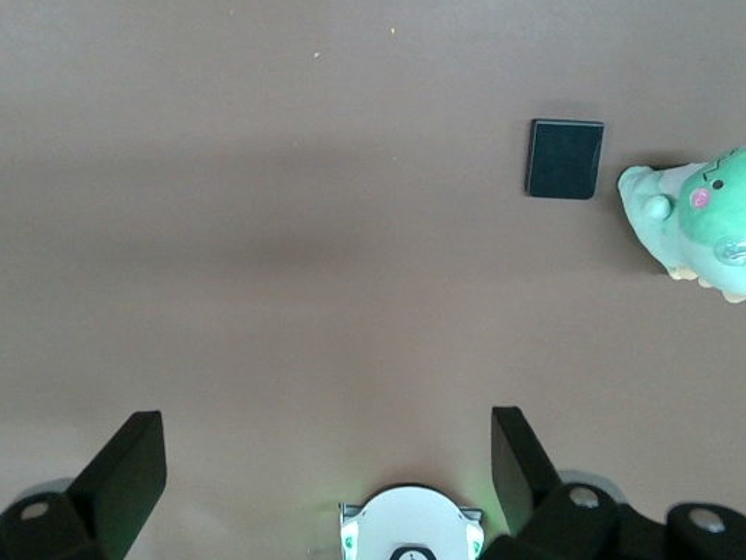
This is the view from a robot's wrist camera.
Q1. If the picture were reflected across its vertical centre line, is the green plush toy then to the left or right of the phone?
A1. Left

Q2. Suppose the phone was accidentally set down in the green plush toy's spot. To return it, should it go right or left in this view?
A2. Left

